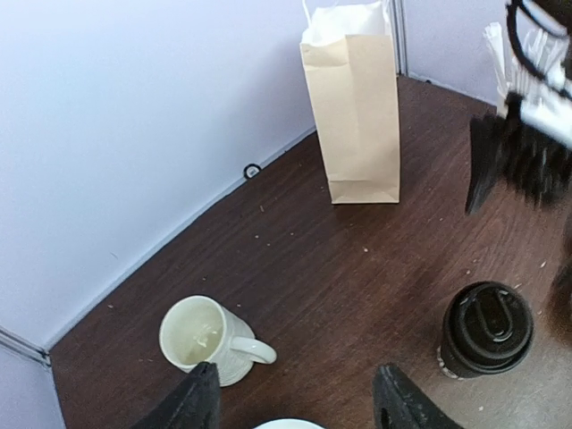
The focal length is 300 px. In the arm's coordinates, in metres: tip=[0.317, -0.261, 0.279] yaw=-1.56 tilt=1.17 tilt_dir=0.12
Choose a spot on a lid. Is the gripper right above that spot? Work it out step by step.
Lid: at (492, 317)
Spot straight below the gripper: (354, 423)
Error right in the image: about 0.136 m
Error up in the image: about 0.060 m
Image right, in the arm's axes = (cos(yaw), sin(yaw)) = (cos(-1.56), sin(-1.56)) = (0.011, -1.000)
Image up, in the arm's axes = (-sin(yaw), cos(yaw)) = (1.000, 0.011)
Move = error right * image right + error up * image up = 0.136 * (0.011, -1.000) + 0.060 * (1.000, 0.011) = (0.061, -0.135) m
Goal = tip + move = (0.317, -0.261) + (0.061, -0.135) = (0.378, -0.396) m
Length of the move = sqrt(0.061^2 + (-0.135)^2) = 0.148 m
Lined up (within 0.02 m)? 0.148 >= 0.02, so no
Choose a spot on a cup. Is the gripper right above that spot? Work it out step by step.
Cup: at (199, 331)
Spot straight below the gripper: (354, 423)
Error right in the image: about -0.194 m
Error up in the image: about 0.118 m
Image right, in the arm's axes = (cos(yaw), sin(yaw)) = (cos(-1.56), sin(-1.56)) = (0.011, -1.000)
Image up, in the arm's axes = (-sin(yaw), cos(yaw)) = (1.000, 0.011)
Move = error right * image right + error up * image up = -0.194 * (0.011, -1.000) + 0.118 * (1.000, 0.011) = (0.116, 0.195) m
Goal = tip + move = (0.317, -0.261) + (0.116, 0.195) = (0.433, -0.066) m
Length of the move = sqrt(0.116^2 + 0.195^2) = 0.227 m
Lined up (within 0.02 m)? 0.227 >= 0.02, so no
